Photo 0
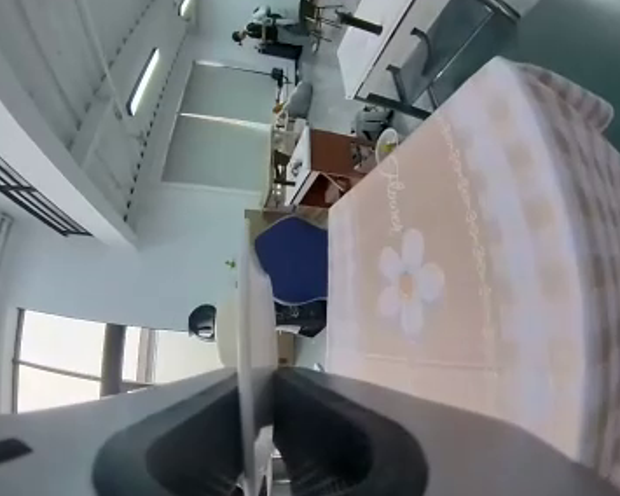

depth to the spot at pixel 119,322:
3.03 metres
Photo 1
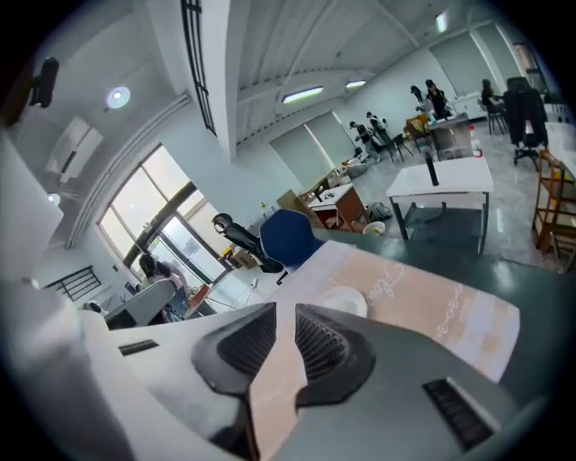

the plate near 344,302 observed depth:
0.31 metres
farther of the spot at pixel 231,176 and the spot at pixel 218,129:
the spot at pixel 231,176
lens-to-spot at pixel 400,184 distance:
0.82 metres
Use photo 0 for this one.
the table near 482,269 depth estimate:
0.31 metres
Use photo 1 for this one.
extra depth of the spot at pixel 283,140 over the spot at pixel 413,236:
2.60 metres
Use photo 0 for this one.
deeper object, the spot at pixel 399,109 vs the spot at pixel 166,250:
the spot at pixel 166,250
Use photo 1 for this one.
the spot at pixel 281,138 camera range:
3.58 metres
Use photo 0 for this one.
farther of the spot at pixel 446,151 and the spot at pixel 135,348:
the spot at pixel 135,348
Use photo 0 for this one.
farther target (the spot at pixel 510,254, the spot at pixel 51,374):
the spot at pixel 51,374
